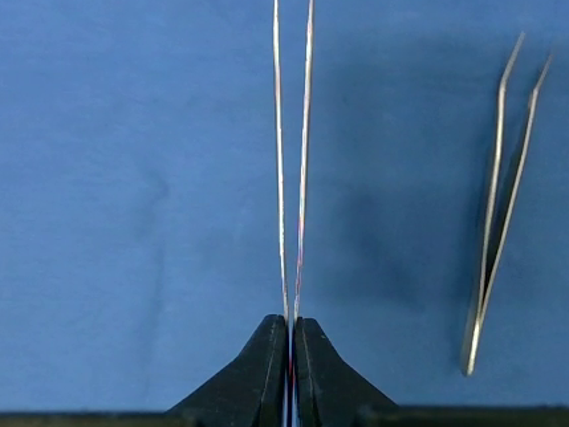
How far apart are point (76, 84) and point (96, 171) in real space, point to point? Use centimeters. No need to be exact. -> 3 centimeters
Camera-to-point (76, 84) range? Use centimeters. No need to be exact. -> 18 centimeters
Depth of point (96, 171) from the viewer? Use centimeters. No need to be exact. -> 19 centimeters
